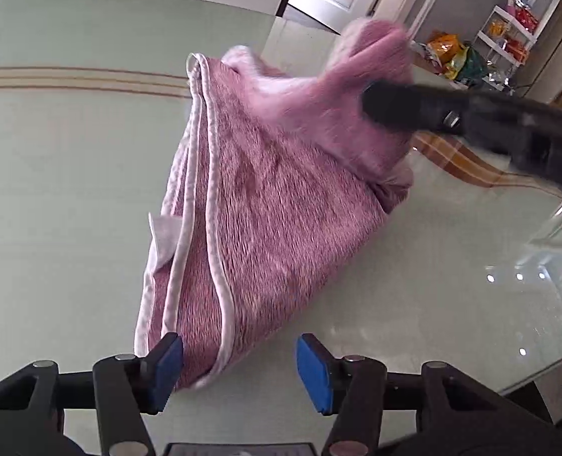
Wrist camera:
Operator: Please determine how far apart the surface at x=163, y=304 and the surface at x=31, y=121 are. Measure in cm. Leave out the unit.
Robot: 18.6
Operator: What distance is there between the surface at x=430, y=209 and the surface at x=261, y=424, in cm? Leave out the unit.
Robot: 26.0
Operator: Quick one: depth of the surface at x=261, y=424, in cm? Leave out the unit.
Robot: 15.7
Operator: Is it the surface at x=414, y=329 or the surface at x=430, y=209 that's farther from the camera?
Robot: surface at x=430, y=209
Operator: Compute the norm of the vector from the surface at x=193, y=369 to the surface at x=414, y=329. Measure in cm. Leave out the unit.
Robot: 15.5
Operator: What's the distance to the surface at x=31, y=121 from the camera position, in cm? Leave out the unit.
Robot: 22.6
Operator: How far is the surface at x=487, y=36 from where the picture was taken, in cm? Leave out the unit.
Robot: 210.9
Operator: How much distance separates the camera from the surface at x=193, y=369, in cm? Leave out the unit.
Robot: 14.2
